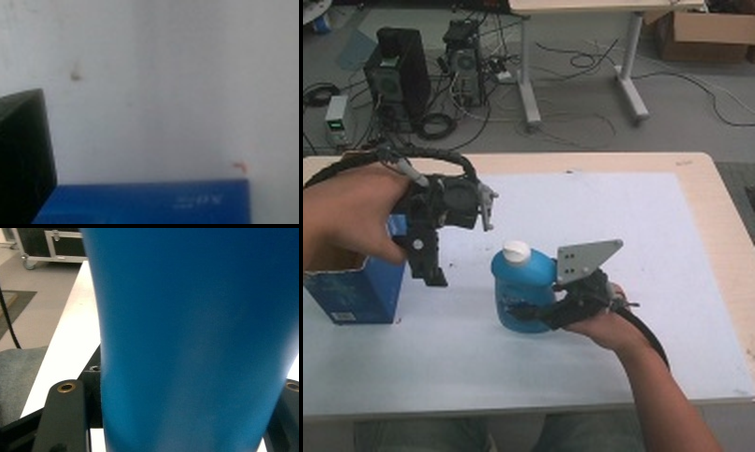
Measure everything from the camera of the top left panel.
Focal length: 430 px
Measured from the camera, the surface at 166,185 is 32.5 cm away.
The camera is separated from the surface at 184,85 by 30.2 cm.
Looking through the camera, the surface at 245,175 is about 31.7 cm away.
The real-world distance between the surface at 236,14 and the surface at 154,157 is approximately 12.3 cm.
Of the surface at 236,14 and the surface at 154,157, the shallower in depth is the surface at 236,14.
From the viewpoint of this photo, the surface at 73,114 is 32.6 cm away.
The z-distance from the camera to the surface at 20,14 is 30.7 cm.
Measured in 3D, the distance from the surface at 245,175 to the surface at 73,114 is 13.4 cm.
